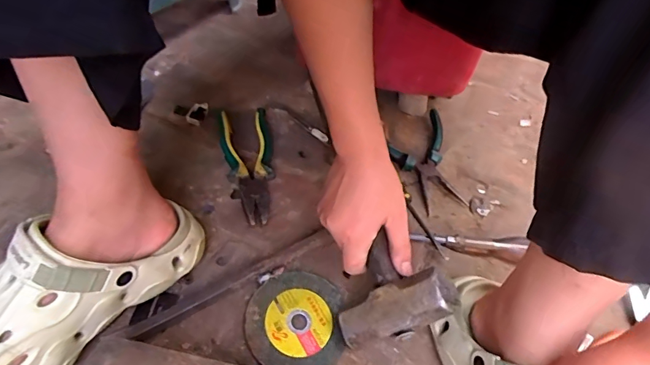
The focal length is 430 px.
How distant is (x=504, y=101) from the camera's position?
2.353 ft

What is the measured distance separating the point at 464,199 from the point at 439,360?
0.23 meters

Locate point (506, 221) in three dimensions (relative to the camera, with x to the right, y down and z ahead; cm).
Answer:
(23.5, 5.0, 55.3)

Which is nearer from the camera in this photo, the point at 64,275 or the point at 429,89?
the point at 64,275

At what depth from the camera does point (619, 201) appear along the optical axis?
212mm

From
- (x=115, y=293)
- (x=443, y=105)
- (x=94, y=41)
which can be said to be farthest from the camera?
(x=443, y=105)

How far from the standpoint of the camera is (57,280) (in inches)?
13.33

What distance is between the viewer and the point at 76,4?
24.1cm

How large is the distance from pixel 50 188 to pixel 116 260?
20.4 cm

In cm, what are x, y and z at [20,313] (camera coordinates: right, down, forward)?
(-23.3, 10.0, 33.1)

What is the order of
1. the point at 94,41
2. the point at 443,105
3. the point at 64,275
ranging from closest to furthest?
the point at 94,41 < the point at 64,275 < the point at 443,105

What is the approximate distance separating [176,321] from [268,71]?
433mm

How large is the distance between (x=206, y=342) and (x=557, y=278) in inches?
12.29

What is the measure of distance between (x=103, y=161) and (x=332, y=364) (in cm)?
27.4

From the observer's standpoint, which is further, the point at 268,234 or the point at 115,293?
the point at 268,234

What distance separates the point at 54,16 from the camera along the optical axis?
9.39 inches

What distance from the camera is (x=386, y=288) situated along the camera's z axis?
1.275 feet

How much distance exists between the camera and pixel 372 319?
390 mm

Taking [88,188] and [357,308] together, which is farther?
[357,308]

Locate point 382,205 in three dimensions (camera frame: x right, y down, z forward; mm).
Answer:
(55, 21, 408)

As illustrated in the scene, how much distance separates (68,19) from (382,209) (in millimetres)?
287

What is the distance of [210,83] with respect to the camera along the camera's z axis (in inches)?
25.86

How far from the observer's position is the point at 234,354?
0.41m
